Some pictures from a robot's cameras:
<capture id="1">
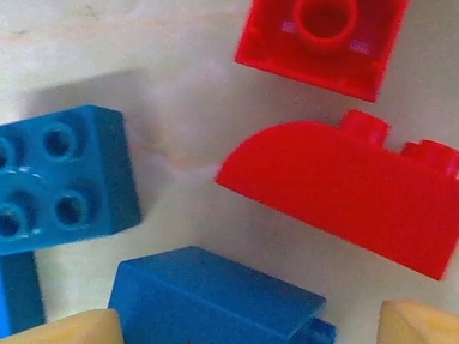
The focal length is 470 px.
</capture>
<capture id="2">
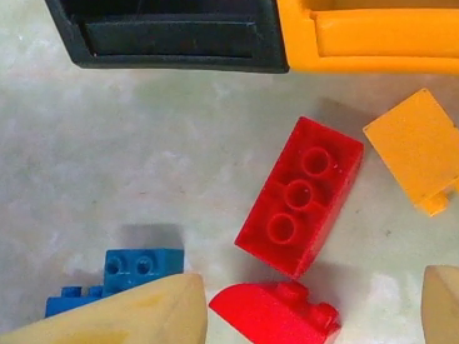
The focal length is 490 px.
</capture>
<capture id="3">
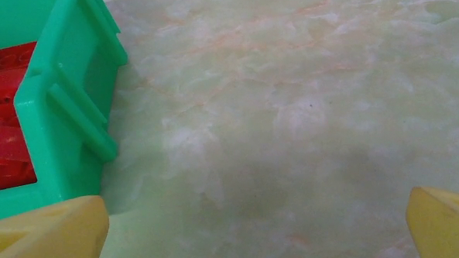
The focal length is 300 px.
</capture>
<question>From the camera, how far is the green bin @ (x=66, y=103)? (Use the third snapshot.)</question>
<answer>142 millimeters</answer>
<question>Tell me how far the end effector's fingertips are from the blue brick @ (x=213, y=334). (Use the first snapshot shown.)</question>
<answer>10 millimeters</answer>
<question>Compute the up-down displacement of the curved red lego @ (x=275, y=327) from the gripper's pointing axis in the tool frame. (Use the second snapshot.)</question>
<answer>Down: 87 millimeters</answer>
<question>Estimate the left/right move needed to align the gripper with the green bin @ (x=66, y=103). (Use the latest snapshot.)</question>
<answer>Left: 89 millimeters</answer>
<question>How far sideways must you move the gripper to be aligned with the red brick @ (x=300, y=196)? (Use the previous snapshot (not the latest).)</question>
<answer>Left: 3 millimeters</answer>
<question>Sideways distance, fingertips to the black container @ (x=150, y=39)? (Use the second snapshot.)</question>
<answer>Left: 77 millimeters</answer>
